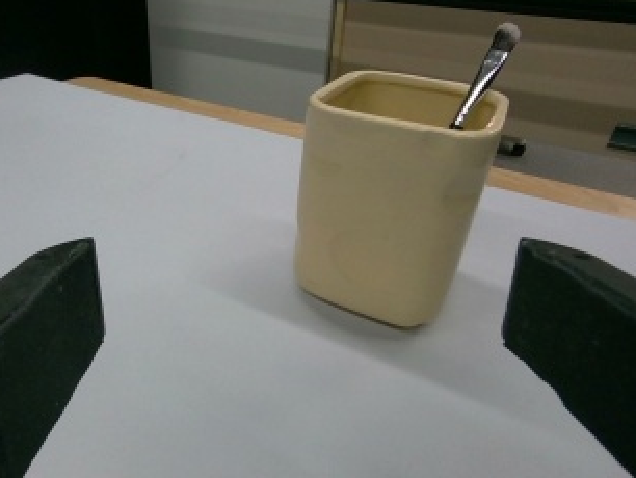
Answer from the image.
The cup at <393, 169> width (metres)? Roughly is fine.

Approximately 0.08 m.

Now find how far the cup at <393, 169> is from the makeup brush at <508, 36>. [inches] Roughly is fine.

Roughly 4 in.

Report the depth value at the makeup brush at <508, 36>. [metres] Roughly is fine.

0.21 m or so.

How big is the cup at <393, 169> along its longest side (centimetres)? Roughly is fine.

Probably 13 cm.

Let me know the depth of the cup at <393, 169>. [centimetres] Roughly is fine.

The cup at <393, 169> sits about 19 cm away.

